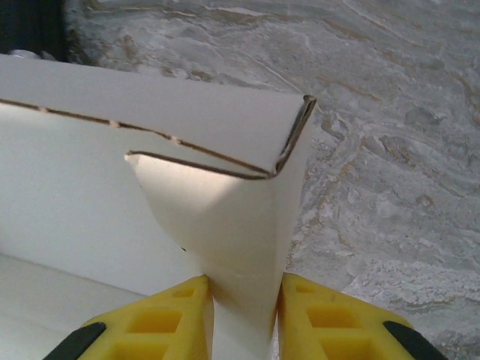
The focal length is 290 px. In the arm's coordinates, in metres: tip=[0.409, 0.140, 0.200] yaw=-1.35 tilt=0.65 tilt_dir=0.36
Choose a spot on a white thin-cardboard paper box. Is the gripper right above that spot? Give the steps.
White thin-cardboard paper box: at (215, 153)
Where the gripper would land: (244, 291)
Error right in the picture ≈ -0.002 m
Error up in the picture ≈ 0.033 m
Picture right, in the arm's axes = (cos(yaw), sin(yaw)) = (cos(-1.35), sin(-1.35)) = (0.219, -0.976)
Picture up, in the arm's axes = (-sin(yaw), cos(yaw)) = (0.976, 0.219)
Move = error right × picture right + error up × picture up = -0.002 × (0.219, -0.976) + 0.033 × (0.976, 0.219) = (0.032, 0.009) m
New position = tip + move = (0.409, 0.140) + (0.032, 0.009) = (0.441, 0.149) m
Distance to move = √(0.032² + 0.009²) = 0.033 m
Lined up (within 0.02 m)? 0.033 ≥ 0.02, so no
